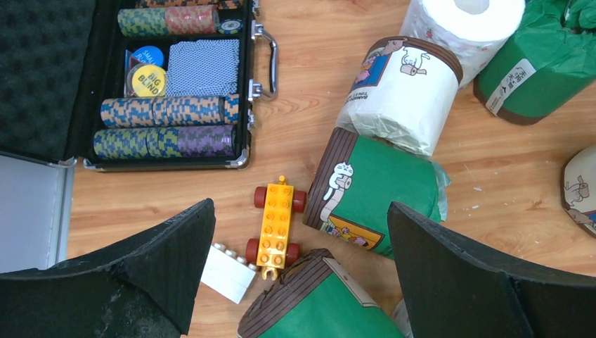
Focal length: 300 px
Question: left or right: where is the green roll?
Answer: Right.

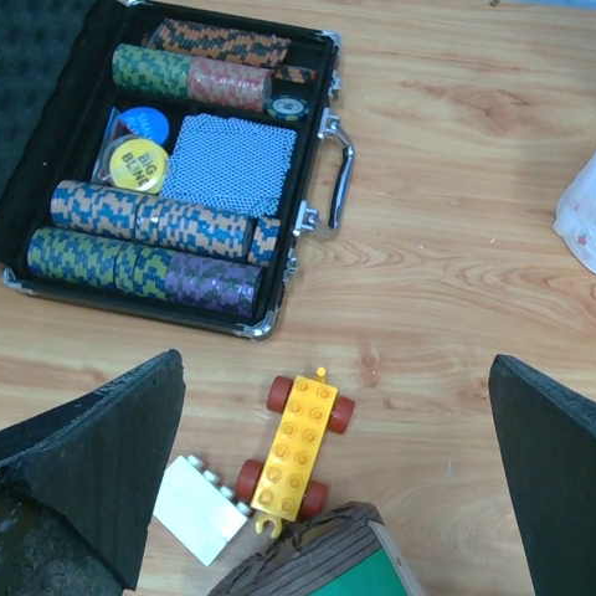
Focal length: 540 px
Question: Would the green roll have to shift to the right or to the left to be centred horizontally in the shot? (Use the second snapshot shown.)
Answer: Right.

